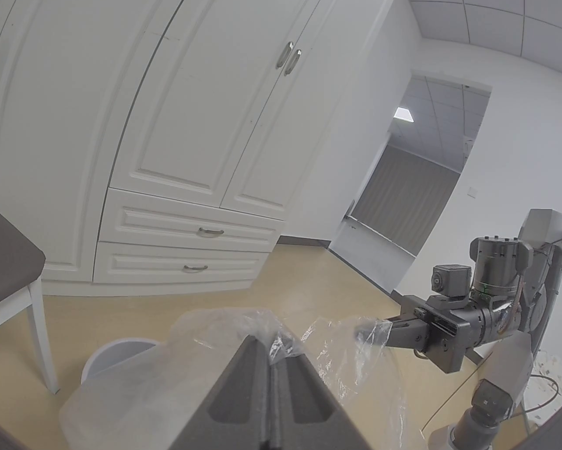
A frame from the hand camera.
deeper object, the surface at x=68, y=281 vs the surface at x=373, y=76: surface at x=373, y=76
the surface at x=323, y=269 depth value (cm): 210.1
the surface at x=167, y=220 vs the surface at x=321, y=232 farther: surface at x=321, y=232
the surface at x=356, y=73 depth value (cm): 92.1
depth of the surface at x=303, y=322 (cm): 119.9
3D distance between the surface at x=303, y=322 and the surface at x=167, y=220 (cm): 89.5
3D distance between the surface at x=356, y=73 and the surface at x=323, y=269 (cm): 162.9
